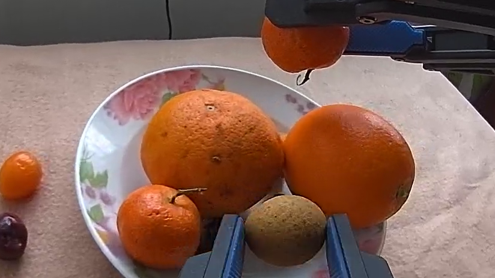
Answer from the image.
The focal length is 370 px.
Query: In a camera coordinate system whose z axis points into the scene, would the large speckled orange located at [210, 139] sit at a higher z than the small brown fruit located at [287, 225]?
Result: yes
Query: If a visual-servo error is the large speckled orange located at [210, 139]'s pixel position minus the small brown fruit located at [287, 225]'s, does the x part of that error point right or left?
Result: left
Query: Suppose the gripper picks items starting from the bottom of the frame and working up. Which of the small brown fruit located at [287, 225] or the large speckled orange located at [210, 139] does it pick first?
Result: the small brown fruit
Query: Suppose the small brown fruit located at [287, 225] stays put and the large speckled orange located at [210, 139] is blown toward it. Would the large speckled orange located at [210, 139] drift to the right in the photo?
Result: yes
